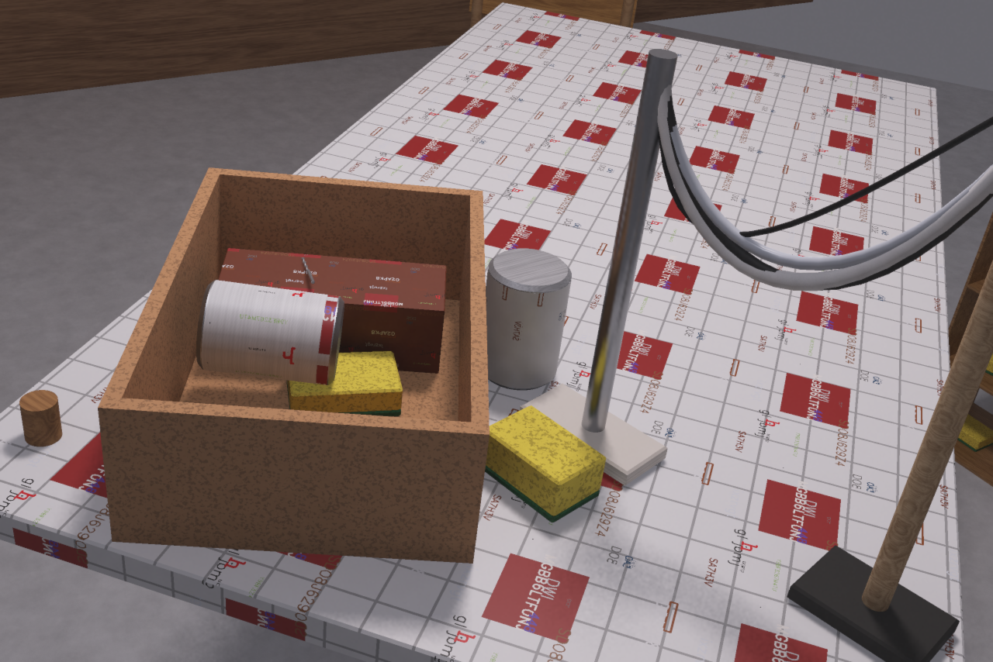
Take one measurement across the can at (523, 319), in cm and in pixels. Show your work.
Real size ≈ 12.6 cm
Endpoints: (516, 389), (532, 249)
Size in pixels = √((532 - 516)² + (389 - 249)²) = 141 px
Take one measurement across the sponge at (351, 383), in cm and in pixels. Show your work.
Real size ≈ 9.4 cm
Endpoints: (287, 383), (400, 383)
Size in pixels = 400 - 287 = 113 px
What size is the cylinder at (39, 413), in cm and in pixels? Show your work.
Real size ≈ 4.4 cm
Endpoints: (37, 391), (44, 446)
Size in pixels = √((44 - 37)² + (446 - 391)²) = 55 px
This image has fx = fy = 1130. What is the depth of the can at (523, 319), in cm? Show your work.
Distance = focal length × real size / size in pixels = 1130 × 12.6 / 141 = 101.0 cm
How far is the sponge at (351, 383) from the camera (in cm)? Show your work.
Distance = focal length × real size / size in pixels = 1130 × 9.4 / 113 = 94.0 cm
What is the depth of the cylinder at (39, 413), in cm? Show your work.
Distance = focal length × real size / size in pixels = 1130 × 4.4 / 55 = 90.4 cm
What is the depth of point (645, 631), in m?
0.789
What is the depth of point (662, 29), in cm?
519.4
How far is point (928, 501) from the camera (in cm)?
75.3
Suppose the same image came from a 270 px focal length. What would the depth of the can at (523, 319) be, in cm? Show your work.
Distance = focal length × real size / size in pixels = 270 × 12.6 / 141 = 24.1 cm
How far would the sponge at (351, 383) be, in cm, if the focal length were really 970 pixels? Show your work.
Distance = focal length × real size / size in pixels = 970 × 9.4 / 113 = 80.7 cm
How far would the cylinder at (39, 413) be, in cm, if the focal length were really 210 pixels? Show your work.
Distance = focal length × real size / size in pixels = 210 × 4.4 / 55 = 16.8 cm
